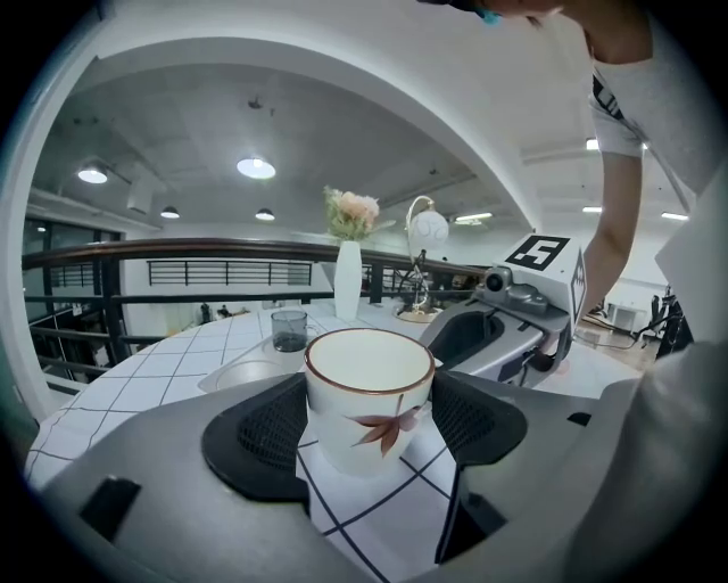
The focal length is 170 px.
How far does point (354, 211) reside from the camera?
42.0 cm

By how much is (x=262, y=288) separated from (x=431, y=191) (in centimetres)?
606.7

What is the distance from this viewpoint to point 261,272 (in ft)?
17.29

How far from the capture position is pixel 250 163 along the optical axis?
62.27 inches

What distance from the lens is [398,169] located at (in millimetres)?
3244

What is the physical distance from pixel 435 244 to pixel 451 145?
59.66 inches

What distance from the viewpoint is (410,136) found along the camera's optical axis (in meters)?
2.19

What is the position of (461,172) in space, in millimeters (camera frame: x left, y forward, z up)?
(-1927, 2941, 2470)

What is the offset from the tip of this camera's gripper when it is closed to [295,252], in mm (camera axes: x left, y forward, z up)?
(330, 596, 219)

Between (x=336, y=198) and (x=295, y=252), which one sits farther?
(x=295, y=252)

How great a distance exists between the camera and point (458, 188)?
358.5 centimetres

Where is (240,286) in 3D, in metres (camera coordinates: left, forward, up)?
(4.291, 4.974, 0.131)

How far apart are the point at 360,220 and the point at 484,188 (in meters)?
4.52

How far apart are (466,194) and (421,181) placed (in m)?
1.28

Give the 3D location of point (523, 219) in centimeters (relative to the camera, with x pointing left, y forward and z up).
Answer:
(-279.3, 235.6, 128.7)

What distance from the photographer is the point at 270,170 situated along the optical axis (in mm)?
1784

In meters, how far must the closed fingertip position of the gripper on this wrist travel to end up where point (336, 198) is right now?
0.42

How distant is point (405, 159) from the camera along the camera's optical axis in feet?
9.46

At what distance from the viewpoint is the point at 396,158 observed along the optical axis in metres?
2.89

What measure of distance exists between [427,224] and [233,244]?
70.2 centimetres

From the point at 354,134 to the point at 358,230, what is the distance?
3048 millimetres
